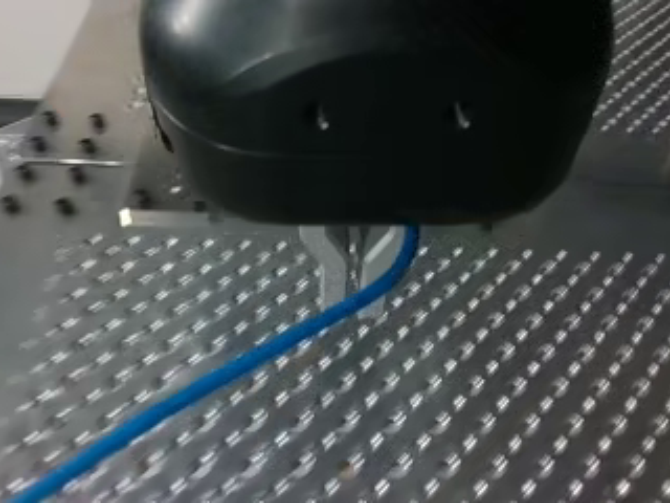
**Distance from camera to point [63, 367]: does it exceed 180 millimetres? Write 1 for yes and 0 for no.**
1

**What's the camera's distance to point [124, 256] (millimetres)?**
331 millimetres

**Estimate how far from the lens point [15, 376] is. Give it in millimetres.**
270 millimetres

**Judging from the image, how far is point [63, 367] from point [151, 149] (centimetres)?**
16.8 centimetres

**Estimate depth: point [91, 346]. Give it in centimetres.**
28.6 centimetres

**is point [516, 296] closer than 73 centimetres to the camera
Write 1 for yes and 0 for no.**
1

